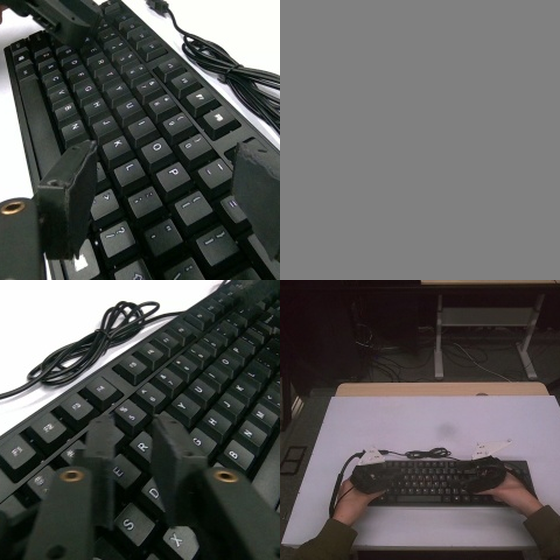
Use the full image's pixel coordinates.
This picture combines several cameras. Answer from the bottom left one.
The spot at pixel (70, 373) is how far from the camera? approx. 168 mm
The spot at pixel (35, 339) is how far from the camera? approx. 185 mm
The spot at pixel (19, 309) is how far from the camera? approx. 202 mm
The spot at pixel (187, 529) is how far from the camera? approx. 113 mm
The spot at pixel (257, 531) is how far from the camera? approx. 52 mm
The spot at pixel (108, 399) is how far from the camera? approx. 141 mm
